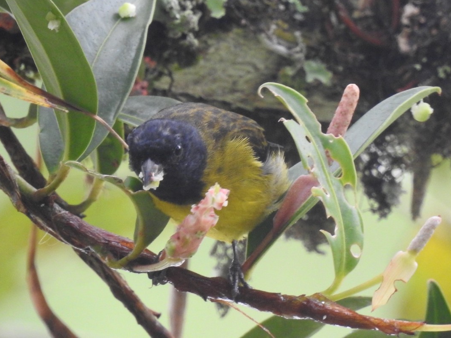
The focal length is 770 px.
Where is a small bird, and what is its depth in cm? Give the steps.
Pixel: (208, 162)
Edges: (132, 131), (279, 195)
Size in pixels = √((279 - 132)² + (195 - 131)²) = 160 px
Real size ≈ 7.3 cm
Distance = focal length · real size / size in pixels = 770 · 7.3 / 160 = 35.1 cm
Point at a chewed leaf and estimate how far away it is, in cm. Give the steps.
Pixel: (326, 178)
Edges: (291, 89), (355, 264)
Size in pixels = √((355 - 291)² + (264 - 89)²) = 186 px
Real size ≈ 6.6 cm
Distance = focal length · real size / size in pixels = 770 · 6.6 / 186 = 27.3 cm
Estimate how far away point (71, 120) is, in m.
0.297
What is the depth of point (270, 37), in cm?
46.4
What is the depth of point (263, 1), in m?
0.465
